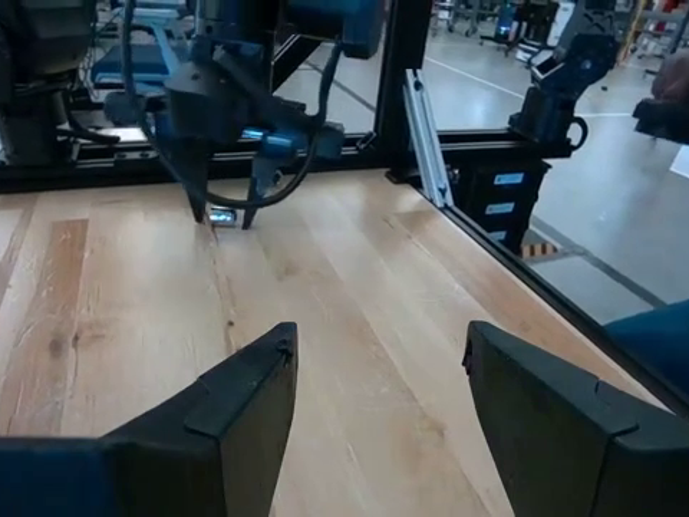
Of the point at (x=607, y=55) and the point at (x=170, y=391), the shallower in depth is the point at (x=170, y=391).
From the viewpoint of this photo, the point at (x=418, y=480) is 0.215 meters away.
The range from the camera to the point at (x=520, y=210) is 0.644 meters.
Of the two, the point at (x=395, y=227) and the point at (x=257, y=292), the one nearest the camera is the point at (x=257, y=292).
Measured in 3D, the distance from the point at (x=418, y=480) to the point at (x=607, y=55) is 0.539 meters.
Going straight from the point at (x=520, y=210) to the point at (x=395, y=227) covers 0.298 meters.
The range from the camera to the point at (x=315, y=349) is 0.283 meters.
